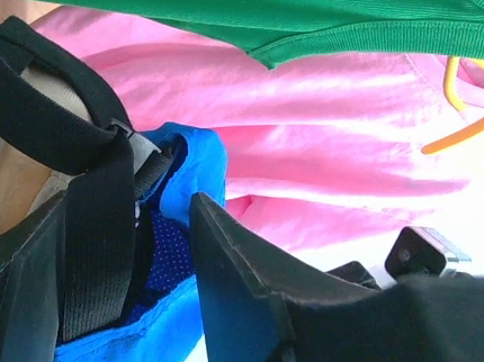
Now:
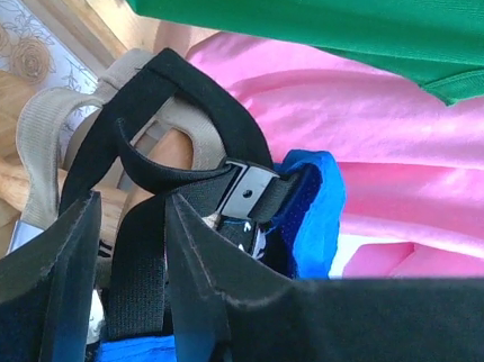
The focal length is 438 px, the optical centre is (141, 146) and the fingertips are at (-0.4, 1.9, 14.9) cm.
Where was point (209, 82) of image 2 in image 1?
[63, 51]
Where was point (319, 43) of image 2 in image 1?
[156, 14]
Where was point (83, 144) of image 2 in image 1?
out of view
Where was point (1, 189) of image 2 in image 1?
out of view
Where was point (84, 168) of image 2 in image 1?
out of view
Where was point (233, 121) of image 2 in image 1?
[96, 91]
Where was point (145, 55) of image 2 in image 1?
out of view
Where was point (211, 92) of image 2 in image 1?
[68, 61]
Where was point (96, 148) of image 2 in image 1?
out of view
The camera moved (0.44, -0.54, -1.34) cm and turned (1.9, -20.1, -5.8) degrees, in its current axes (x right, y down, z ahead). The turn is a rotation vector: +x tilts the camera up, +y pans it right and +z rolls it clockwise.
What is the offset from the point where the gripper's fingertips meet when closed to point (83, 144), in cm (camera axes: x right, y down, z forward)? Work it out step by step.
Match in image 1: out of view, so can't triangulate
Estimated depth ~ 15.8 cm
Right of the camera = (x - centre x) * depth / focal length = (83 - 141) * 15.8 / 438 = -2.1 cm
Down from the camera = (y - centre y) * depth / focal length = (144 - 146) * 15.8 / 438 = -0.1 cm
From the fingertips = (right, down, depth) - fingertips = (-2.1, -0.1, 15.8) - (-0.4, 1.9, 14.9) = (-1.7, -2.0, 0.9) cm
If I closed now, would that point be between the fingertips? no
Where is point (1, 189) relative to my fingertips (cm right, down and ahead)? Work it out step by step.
Match in image 1: out of view, so can't triangulate
Estimated depth ~ 28.7 cm
Right of the camera = (x - centre x) * depth / focal length = (1 - 141) * 28.7 / 438 = -9.2 cm
Down from the camera = (y - centre y) * depth / focal length = (189 - 146) * 28.7 / 438 = 2.8 cm
From the fingertips = (right, down, depth) - fingertips = (-9.2, 2.8, 28.7) - (-0.4, 1.9, 14.9) = (-8.8, 0.9, 13.8) cm
If I closed now, would that point be between the fingertips? no
